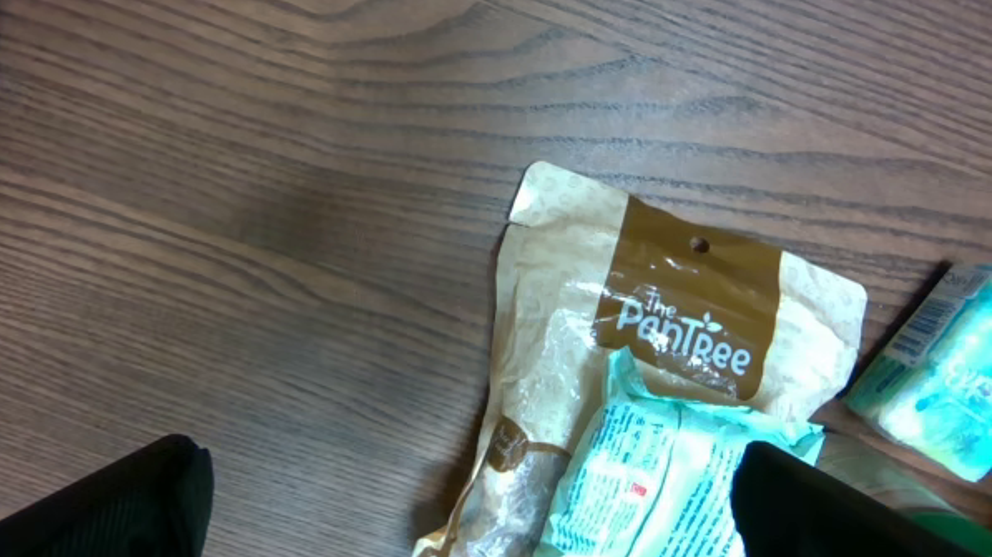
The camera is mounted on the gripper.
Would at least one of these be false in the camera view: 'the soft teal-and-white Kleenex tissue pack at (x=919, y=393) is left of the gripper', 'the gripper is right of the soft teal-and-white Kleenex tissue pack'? yes
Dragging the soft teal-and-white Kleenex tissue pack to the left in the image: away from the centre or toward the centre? toward the centre
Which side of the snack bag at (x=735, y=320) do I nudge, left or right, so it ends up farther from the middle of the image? left
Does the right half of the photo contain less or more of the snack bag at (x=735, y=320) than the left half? more
